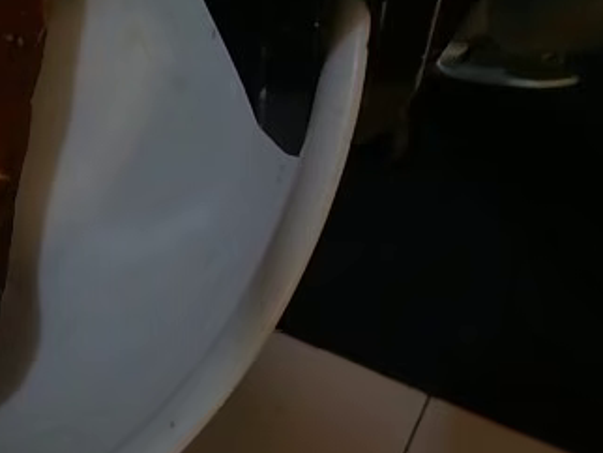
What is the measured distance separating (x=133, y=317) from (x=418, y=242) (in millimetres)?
570

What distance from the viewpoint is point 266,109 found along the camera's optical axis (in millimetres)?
78

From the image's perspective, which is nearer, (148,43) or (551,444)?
(148,43)

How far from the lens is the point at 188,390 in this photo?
3.08 inches

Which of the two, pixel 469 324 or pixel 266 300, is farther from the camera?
pixel 469 324

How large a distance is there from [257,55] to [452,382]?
2.111 feet

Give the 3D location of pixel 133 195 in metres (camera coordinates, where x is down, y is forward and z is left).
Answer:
(-0.005, 0.121, 0.028)

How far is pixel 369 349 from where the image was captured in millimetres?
679

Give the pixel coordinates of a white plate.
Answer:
[130,326]

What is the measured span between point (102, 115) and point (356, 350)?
0.567 m

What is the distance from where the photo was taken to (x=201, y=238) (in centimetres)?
11.0

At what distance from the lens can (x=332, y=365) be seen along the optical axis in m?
0.682

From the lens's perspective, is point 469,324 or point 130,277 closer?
point 130,277

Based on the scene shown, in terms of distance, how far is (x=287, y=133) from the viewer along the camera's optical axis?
0.259 feet

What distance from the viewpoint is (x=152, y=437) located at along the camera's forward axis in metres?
0.077

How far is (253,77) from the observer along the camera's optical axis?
7.5cm

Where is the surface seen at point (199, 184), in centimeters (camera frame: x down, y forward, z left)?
(-0.6, 11.6, 1.6)
